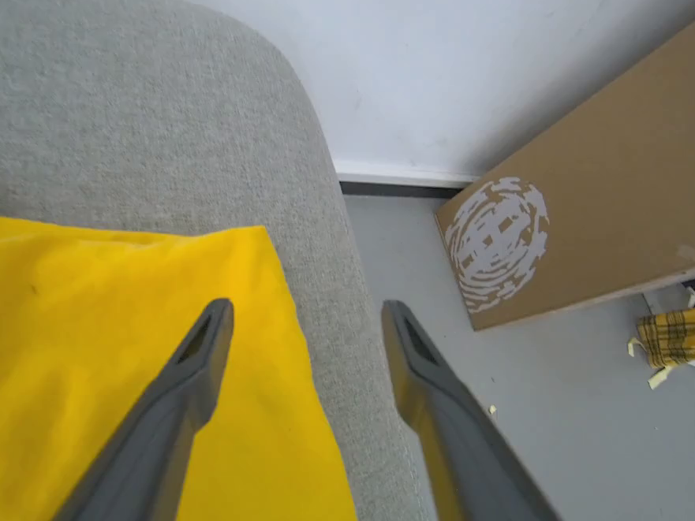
Input: How distant is the spot at x=40, y=361 from the spot at x=667, y=512?
[A] 26.1cm
[B] 13.0cm
[C] 104.7cm
[D] 52.2cm
Output: C
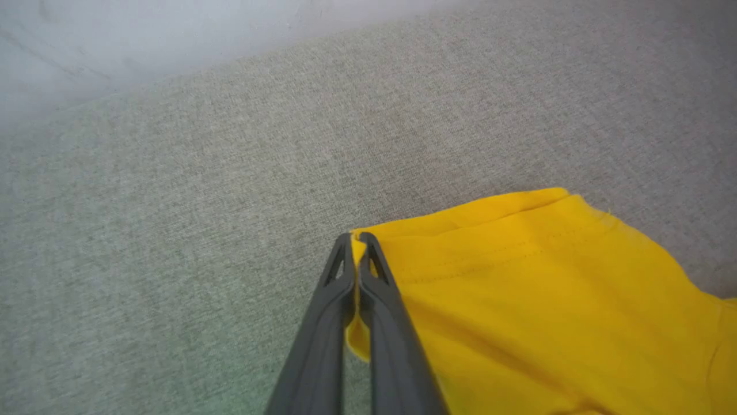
Input: How distant is the spot at x=276, y=25 from the garment at x=518, y=276?
[A] 28.6cm
[B] 43.2cm
Output: A
